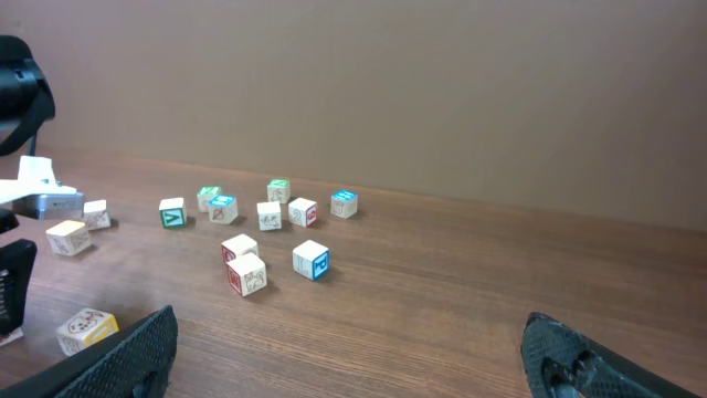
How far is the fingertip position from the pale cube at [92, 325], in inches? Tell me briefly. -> From the end effector fingertips to the pale cube at [92, 325] it is 11.7 inches.
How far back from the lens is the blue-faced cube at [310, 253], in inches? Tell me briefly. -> Measured from the camera, the blue-faced cube at [310, 253] is 15.7 inches away.
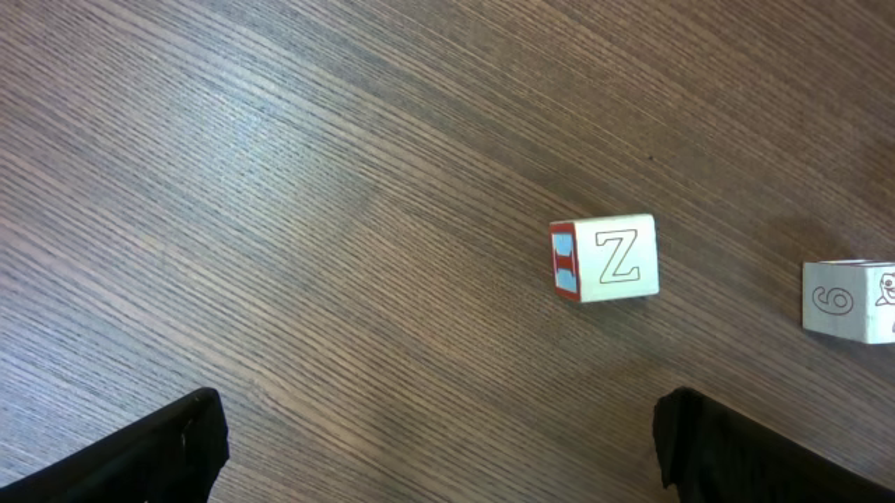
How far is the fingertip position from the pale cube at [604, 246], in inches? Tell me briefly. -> From the end effector fingertips to the pale cube at [604, 246] it is 3.8 inches.
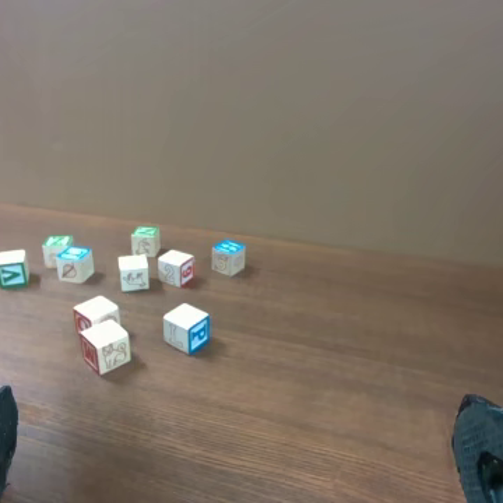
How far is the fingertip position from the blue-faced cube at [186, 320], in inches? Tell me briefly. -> From the end effector fingertips to the blue-faced cube at [186, 320] it is 12.1 inches.
